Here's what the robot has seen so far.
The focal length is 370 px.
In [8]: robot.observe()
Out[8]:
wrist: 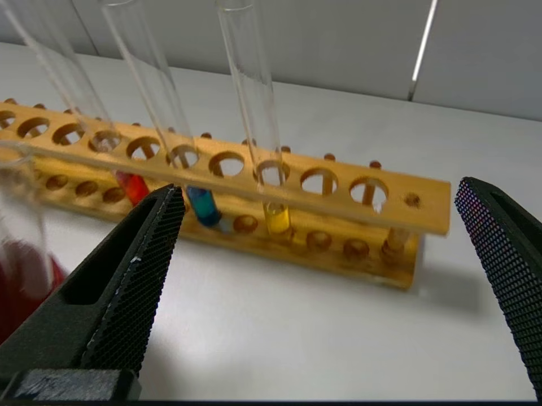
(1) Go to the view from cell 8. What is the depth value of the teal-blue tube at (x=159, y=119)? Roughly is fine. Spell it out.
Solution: two hundred four millimetres
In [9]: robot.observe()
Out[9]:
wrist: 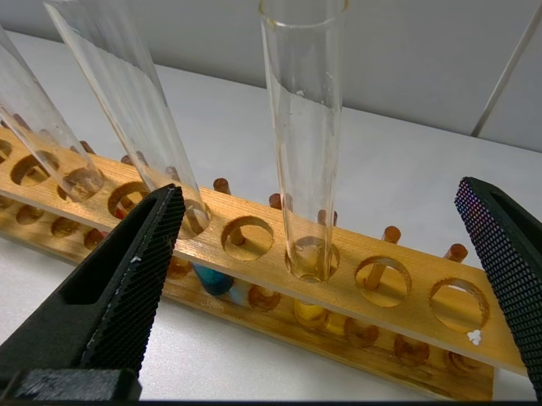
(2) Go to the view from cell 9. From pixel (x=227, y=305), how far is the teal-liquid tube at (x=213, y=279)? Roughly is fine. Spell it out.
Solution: twenty-one millimetres
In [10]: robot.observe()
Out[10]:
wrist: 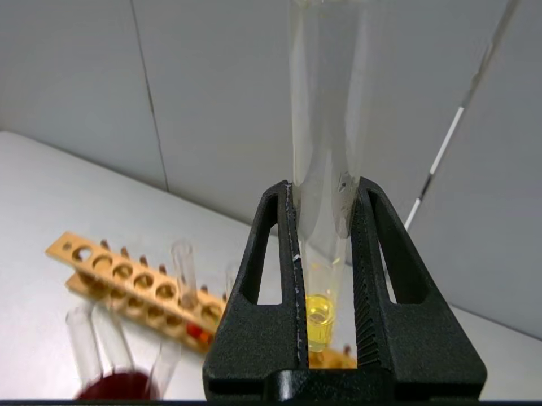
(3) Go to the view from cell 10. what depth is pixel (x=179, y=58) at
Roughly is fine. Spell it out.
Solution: four hundred sixty-nine millimetres
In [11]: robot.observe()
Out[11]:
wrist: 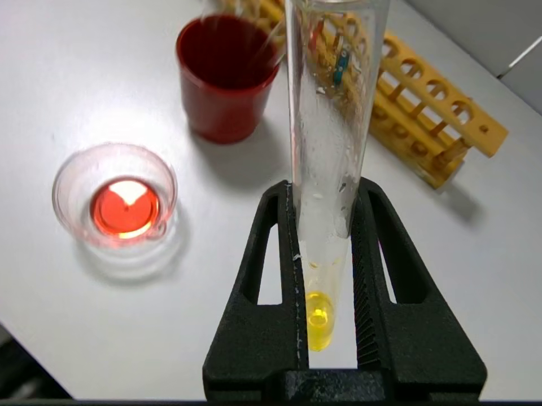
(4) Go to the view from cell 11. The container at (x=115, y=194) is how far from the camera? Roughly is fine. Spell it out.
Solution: three hundred twenty-four millimetres
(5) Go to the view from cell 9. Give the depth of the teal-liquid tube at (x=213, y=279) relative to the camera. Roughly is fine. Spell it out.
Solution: two hundred nine millimetres
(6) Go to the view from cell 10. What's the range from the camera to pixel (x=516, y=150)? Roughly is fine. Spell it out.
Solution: three hundred forty-seven millimetres
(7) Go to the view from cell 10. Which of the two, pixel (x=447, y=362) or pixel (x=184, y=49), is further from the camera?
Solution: pixel (x=184, y=49)
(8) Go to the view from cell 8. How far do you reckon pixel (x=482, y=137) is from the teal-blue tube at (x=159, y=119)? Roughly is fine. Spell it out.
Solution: three hundred three millimetres
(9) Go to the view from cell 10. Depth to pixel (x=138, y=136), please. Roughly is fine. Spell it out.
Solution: six hundred six millimetres
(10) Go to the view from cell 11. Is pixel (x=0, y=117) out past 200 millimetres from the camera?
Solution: yes
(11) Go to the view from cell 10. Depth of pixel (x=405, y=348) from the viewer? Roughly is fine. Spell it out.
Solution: seventy-six millimetres
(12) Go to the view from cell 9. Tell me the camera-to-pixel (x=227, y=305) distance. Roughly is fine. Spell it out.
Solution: two hundred nineteen millimetres
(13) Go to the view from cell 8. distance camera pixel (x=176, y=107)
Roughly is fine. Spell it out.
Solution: two hundred four millimetres
